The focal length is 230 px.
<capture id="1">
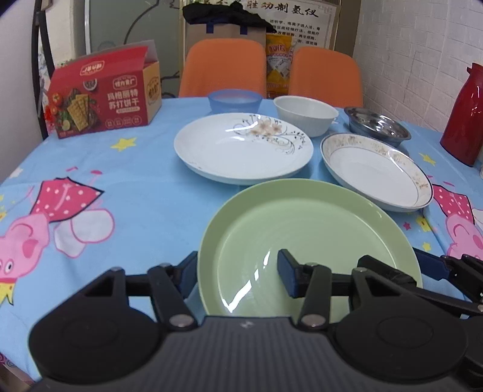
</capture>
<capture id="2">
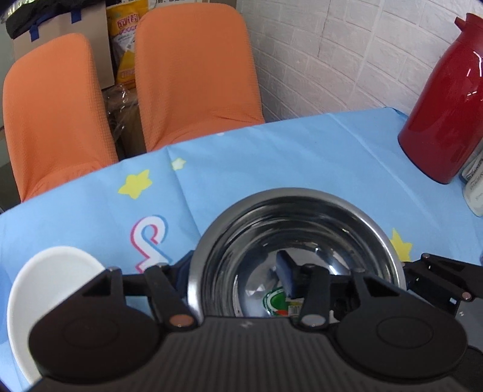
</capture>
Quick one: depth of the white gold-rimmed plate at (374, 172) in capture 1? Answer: About 0.298 m.
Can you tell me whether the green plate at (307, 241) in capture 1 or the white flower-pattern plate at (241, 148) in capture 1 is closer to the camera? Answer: The green plate.
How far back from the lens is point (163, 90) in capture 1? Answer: About 1.318 m.
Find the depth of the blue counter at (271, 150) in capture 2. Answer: About 0.260 m.
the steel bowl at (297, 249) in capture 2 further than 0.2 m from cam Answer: No.
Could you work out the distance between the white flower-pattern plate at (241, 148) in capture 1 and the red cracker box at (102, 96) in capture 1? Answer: About 0.279 m.
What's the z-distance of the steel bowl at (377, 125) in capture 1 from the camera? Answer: About 0.392 m.
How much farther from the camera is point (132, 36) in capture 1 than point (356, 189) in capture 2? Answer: 0.780 m.
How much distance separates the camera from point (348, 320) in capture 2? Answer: About 0.056 m.
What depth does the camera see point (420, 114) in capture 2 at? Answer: About 0.259 m.
